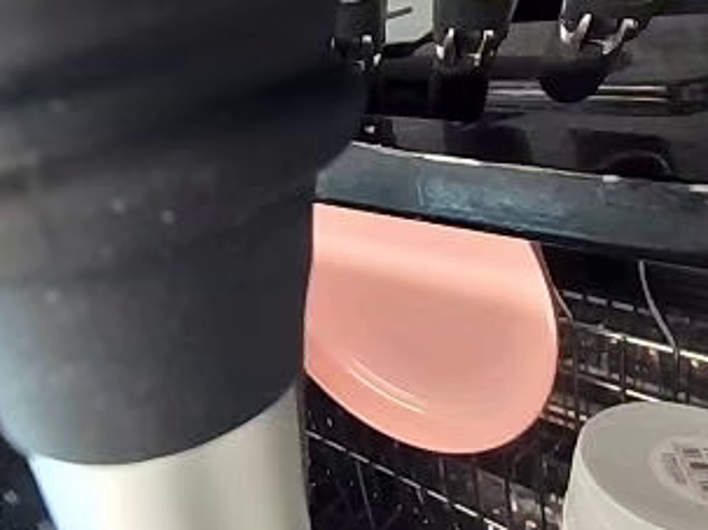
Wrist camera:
1. The point at (585,201) and the point at (244,325): which one is nearer to the camera?
The point at (244,325)
2. The point at (681,36) and the point at (234,239): which one is nearer to the camera?
The point at (234,239)
3. Between the point at (57,463) and the point at (178,482), what's the distance?
About 0.4 inches
4. Depth estimate for the point at (64,267), please.
About 2.1 inches
5. Find the depth of the point at (178,482).
About 2.5 inches
